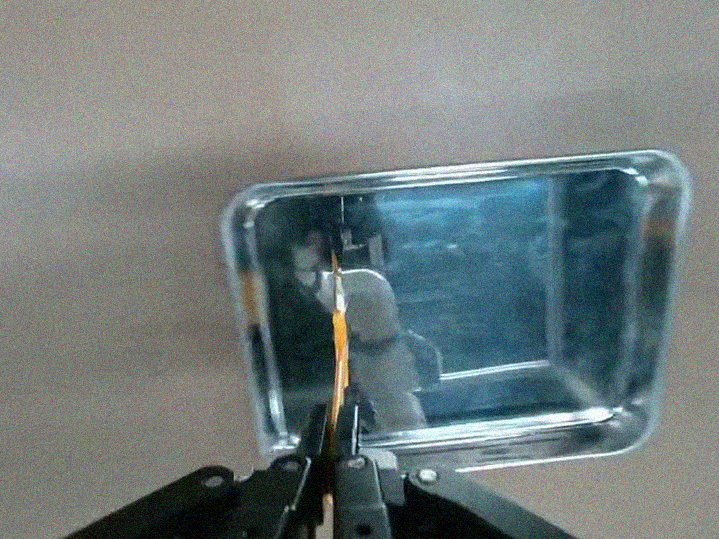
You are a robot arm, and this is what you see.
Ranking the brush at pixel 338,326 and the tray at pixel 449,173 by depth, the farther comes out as the tray.
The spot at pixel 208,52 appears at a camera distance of 0.234 meters.
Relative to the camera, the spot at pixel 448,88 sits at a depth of 0.246 meters.
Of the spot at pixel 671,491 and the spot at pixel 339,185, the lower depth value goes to the spot at pixel 339,185.
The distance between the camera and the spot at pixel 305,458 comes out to 0.112 meters.
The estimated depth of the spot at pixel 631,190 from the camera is 0.266 meters.
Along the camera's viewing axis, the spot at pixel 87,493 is 0.312 meters out.
